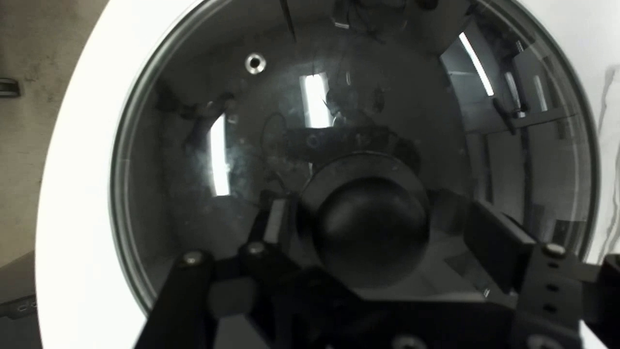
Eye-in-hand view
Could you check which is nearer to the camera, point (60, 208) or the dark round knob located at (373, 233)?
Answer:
The dark round knob located at (373, 233)
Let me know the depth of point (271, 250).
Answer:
0.115 m
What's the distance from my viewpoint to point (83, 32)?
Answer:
1.043 m
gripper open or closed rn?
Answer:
The gripper is open.
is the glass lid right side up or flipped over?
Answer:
It's right side up, with the knob on top.
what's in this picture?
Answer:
A gripper's dark fingers are over a round glass lid with a black knob, on a white surface.
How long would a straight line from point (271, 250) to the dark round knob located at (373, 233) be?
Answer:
0.051 m
